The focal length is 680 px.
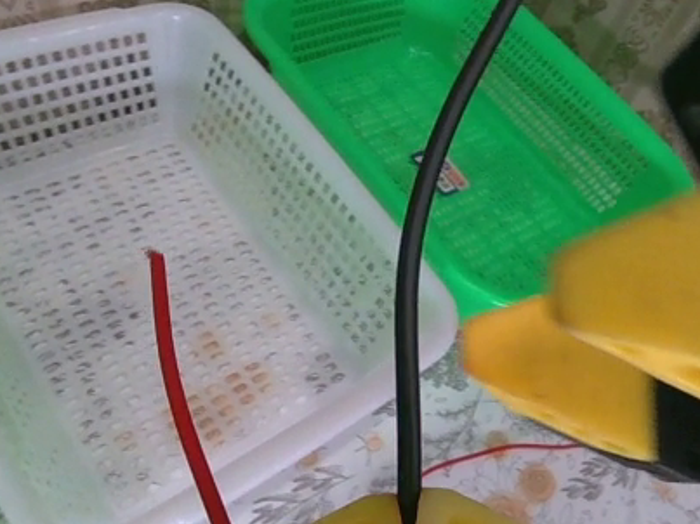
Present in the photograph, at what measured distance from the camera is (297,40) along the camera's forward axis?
634 mm

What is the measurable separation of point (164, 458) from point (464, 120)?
16.79 inches

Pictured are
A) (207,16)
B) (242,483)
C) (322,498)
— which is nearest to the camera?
(242,483)

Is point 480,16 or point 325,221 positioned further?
point 480,16

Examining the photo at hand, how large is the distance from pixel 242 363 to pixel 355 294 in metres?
0.093

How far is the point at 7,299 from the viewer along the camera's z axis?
475mm

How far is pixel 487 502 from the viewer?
0.460 metres

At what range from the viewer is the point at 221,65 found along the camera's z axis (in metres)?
0.526

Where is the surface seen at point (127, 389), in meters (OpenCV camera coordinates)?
(-0.146, 0.085, 0.456)

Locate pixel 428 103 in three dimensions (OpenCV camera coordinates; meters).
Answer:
(0.079, -0.159, 0.678)

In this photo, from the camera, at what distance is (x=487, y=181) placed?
2.076ft

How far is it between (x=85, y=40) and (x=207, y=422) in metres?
0.286

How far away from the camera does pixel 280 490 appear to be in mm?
440

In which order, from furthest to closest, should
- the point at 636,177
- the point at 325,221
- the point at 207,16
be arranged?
the point at 636,177 > the point at 207,16 > the point at 325,221

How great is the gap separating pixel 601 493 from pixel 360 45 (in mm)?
475

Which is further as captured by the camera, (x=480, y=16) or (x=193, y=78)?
(x=480, y=16)

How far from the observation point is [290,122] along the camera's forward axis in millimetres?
486

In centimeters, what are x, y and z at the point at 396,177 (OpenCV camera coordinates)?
(4.3, -7.6, 61.2)

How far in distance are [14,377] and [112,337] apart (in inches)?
2.61

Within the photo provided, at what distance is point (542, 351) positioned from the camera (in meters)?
0.184

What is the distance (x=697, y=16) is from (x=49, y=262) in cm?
59.2

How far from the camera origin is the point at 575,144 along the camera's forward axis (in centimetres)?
62.9
